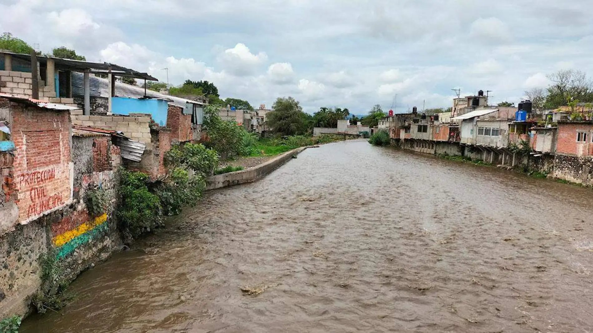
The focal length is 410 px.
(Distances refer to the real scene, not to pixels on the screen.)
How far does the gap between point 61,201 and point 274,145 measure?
148ft

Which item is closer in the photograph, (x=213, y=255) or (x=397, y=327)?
(x=397, y=327)

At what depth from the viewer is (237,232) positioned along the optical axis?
1196 cm

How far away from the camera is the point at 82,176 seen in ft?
25.2

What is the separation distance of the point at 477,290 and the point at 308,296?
11.2 ft

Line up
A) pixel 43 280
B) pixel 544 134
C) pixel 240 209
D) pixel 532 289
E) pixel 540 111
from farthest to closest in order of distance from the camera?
pixel 540 111 > pixel 544 134 > pixel 240 209 > pixel 532 289 > pixel 43 280

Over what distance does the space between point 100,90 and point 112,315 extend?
951cm

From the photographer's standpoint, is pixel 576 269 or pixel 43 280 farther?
pixel 576 269

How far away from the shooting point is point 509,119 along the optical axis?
30.3m

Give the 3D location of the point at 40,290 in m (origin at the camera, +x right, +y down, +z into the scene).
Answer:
(-3.87, 1.88, 6.26)

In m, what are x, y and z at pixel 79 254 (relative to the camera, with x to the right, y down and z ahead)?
(-3.97, 1.62, 7.58)

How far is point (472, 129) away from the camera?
35.3 metres

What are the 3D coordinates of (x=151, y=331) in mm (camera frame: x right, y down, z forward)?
(-2226, 2533, 6371)

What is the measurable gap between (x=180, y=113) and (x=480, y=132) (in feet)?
86.0

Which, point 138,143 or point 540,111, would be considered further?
point 540,111

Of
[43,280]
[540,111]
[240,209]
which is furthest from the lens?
[540,111]

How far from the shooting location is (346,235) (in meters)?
12.1

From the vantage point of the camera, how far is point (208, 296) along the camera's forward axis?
7648 millimetres

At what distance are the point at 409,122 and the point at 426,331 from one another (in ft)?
167

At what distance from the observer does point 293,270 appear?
30.1 ft

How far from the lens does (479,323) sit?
7.03 m

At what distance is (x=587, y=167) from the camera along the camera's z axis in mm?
21094

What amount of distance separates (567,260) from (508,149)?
69.2ft
